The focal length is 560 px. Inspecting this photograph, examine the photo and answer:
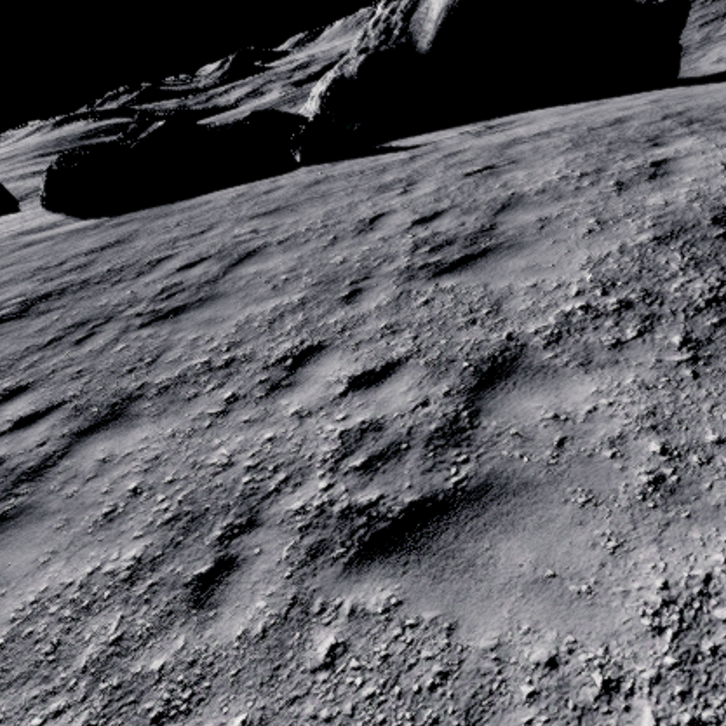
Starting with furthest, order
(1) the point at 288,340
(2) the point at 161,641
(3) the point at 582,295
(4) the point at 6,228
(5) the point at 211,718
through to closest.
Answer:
1. (4) the point at 6,228
2. (1) the point at 288,340
3. (3) the point at 582,295
4. (2) the point at 161,641
5. (5) the point at 211,718

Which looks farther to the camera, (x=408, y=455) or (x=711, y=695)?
(x=408, y=455)

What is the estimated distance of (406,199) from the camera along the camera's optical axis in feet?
32.3

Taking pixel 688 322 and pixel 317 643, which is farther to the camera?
pixel 688 322

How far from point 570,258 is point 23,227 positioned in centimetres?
1840

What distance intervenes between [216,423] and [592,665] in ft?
12.7

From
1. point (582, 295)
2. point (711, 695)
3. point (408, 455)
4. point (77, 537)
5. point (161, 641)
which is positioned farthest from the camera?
point (582, 295)

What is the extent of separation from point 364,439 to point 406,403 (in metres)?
0.52

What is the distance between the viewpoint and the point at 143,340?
7607 millimetres

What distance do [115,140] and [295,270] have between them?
1837 cm

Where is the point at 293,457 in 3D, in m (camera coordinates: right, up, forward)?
(-0.56, -0.78, 4.49)

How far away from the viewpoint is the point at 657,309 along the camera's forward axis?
15.8 ft

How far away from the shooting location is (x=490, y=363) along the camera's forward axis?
484 centimetres

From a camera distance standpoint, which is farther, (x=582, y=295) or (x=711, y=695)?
(x=582, y=295)

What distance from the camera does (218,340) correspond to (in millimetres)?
6944

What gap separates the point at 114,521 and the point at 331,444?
6.08ft

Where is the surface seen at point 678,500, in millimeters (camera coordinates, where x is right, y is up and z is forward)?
(1823, -800, 3058)

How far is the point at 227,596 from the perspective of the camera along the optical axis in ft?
11.3

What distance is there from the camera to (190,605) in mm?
3472

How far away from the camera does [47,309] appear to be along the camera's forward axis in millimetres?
10044

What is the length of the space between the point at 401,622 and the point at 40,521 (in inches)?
137

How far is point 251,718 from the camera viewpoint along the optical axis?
2698 millimetres

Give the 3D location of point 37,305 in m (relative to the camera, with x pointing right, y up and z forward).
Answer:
(-5.75, 0.94, 10.40)
